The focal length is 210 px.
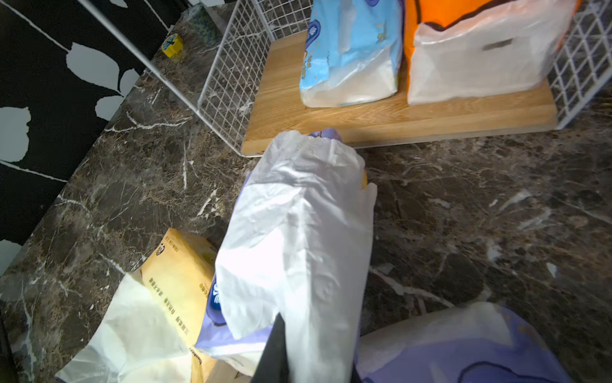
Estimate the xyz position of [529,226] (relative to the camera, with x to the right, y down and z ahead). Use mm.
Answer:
(160, 19, 151)

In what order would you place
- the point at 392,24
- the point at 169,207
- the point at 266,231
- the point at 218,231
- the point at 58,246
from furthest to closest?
the point at 58,246 > the point at 169,207 > the point at 218,231 > the point at 392,24 > the point at 266,231

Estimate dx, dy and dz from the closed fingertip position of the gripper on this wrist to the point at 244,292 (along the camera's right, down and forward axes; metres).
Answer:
(-0.027, -0.010, 0.002)

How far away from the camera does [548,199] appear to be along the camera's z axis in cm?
15.2

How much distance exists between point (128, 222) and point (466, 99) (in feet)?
1.483

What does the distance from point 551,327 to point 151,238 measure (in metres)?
0.401

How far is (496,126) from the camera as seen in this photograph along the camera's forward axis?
169 mm

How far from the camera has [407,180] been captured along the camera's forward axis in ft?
0.634

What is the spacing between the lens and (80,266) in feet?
1.112

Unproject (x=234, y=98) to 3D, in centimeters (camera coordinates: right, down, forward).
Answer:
(-10.8, -14.6, 33.9)

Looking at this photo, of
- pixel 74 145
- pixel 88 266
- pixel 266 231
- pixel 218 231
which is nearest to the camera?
pixel 266 231

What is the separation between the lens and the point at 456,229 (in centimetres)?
16.7

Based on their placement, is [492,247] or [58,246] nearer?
[492,247]

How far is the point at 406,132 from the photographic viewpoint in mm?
195

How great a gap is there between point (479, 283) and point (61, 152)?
0.745m

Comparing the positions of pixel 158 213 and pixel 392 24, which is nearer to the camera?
pixel 392 24

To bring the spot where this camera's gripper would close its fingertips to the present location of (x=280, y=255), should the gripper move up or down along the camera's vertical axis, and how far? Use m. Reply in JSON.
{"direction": "up", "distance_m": 0.027}

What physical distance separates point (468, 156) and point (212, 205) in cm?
27.7

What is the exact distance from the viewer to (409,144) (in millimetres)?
204

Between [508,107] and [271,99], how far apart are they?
0.784ft

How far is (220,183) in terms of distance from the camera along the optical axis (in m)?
0.285

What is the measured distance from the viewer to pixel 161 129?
1.284 ft

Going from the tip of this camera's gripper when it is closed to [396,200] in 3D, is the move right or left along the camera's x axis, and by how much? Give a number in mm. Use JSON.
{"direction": "right", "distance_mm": 83}

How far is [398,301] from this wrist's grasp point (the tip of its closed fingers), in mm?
104

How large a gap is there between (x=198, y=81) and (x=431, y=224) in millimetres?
442

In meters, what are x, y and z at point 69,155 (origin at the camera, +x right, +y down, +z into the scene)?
(-0.526, -0.087, 0.482)

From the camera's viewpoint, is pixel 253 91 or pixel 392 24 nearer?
pixel 392 24
